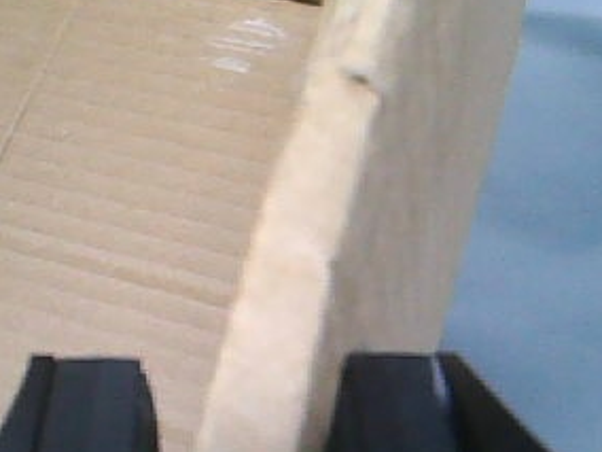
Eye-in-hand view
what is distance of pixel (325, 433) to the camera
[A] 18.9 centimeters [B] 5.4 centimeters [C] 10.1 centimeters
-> C
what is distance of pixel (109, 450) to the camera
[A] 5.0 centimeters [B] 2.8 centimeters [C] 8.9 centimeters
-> C
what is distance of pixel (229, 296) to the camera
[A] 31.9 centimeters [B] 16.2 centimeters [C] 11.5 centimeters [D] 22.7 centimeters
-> A
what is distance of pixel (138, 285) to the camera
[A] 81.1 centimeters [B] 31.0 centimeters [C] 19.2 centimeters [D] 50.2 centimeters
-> B
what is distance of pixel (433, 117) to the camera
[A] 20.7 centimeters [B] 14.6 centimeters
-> B
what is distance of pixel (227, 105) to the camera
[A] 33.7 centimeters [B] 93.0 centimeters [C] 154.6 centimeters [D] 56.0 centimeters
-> A
